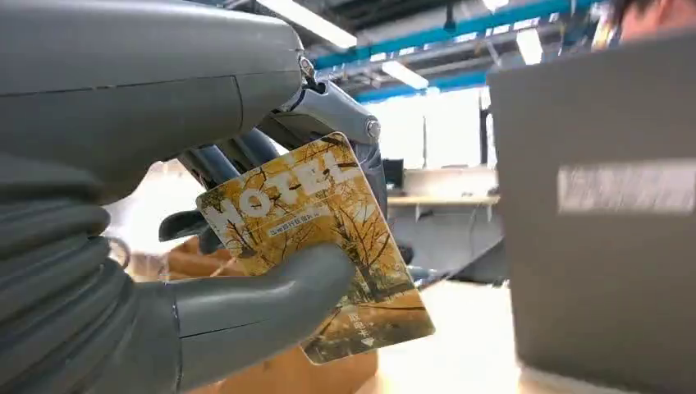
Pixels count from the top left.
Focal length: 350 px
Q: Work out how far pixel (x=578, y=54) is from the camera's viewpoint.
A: Approximately 19.6 centimeters.
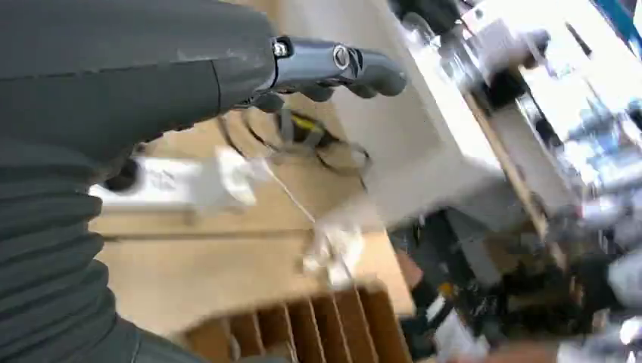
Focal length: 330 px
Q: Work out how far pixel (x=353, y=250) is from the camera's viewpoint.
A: Approximately 51.4 centimeters.
